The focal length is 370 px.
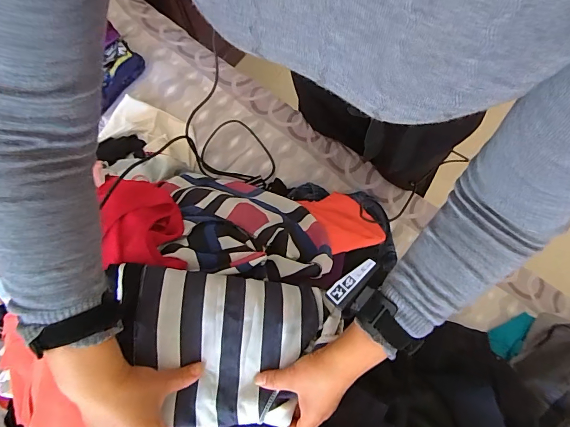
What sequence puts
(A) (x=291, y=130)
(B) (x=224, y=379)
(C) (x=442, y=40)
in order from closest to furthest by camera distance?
1. (C) (x=442, y=40)
2. (B) (x=224, y=379)
3. (A) (x=291, y=130)

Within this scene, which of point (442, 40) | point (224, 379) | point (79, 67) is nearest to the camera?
point (442, 40)

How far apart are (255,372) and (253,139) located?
0.543 meters

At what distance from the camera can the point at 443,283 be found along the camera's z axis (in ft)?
1.049

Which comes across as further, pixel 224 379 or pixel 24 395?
pixel 24 395

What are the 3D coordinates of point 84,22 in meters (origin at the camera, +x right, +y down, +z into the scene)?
(-0.127, -0.122, 0.251)

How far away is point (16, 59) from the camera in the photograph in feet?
0.769

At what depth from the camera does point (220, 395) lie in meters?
0.408

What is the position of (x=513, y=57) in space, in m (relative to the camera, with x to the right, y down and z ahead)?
(0.116, -0.078, 0.184)

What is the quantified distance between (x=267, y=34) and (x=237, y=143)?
596mm

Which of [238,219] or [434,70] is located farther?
[238,219]

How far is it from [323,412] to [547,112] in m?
0.337

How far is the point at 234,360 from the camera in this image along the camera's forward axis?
1.356 feet

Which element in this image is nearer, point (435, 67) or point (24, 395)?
point (435, 67)

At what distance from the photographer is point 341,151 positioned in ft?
2.739

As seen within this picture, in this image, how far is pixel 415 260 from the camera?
1.135 feet

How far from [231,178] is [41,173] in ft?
1.400

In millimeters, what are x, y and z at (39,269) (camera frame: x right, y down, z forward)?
(-186, 43, 290)

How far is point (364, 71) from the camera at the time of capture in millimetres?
233

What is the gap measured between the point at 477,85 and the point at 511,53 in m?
0.025

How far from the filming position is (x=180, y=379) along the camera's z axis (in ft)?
1.321

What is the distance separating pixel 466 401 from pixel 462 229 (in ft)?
1.153

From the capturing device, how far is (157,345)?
0.411 metres
